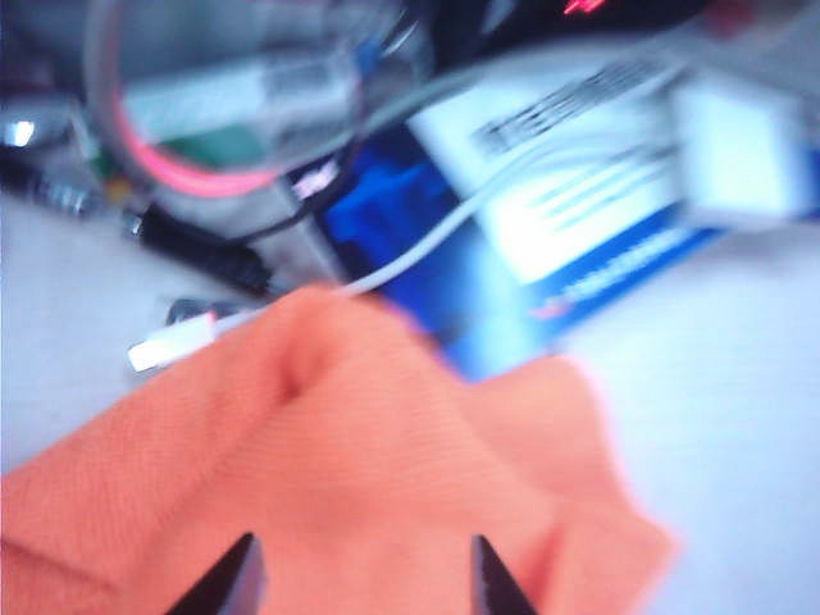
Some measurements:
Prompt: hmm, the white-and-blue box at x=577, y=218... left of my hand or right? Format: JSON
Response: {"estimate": "right"}

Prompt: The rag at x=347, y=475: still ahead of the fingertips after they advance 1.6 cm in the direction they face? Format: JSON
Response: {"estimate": true}

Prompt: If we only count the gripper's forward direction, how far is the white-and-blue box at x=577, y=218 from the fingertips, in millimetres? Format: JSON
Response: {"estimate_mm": 124}

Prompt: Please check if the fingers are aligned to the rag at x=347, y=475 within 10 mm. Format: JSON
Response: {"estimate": false}

